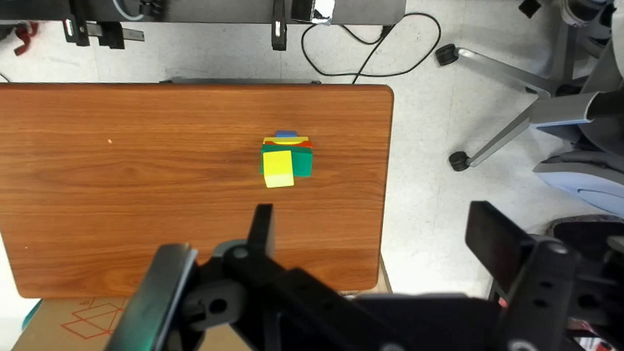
Does a 6 centimetres opening suffice to grasp the yellow top block seen at (x=276, y=159) across its width? Write 1 for yes and 0 for no.
1
